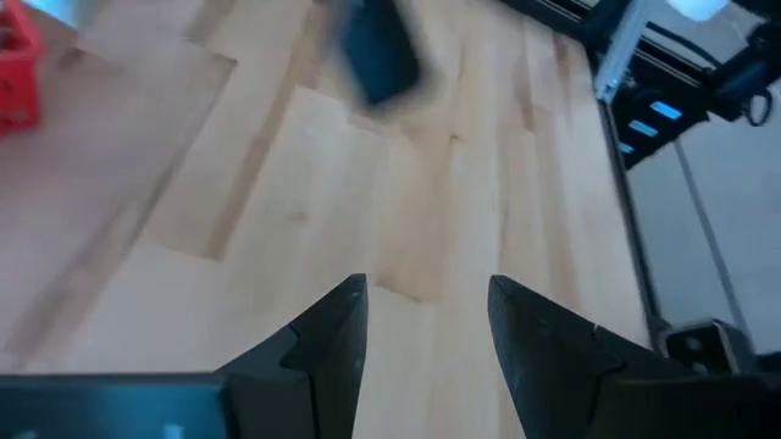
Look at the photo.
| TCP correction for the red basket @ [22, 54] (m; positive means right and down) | (-0.173, -0.066) |
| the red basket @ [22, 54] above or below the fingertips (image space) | above |
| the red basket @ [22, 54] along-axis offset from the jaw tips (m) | 0.089 |
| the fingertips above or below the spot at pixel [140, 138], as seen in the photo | below |
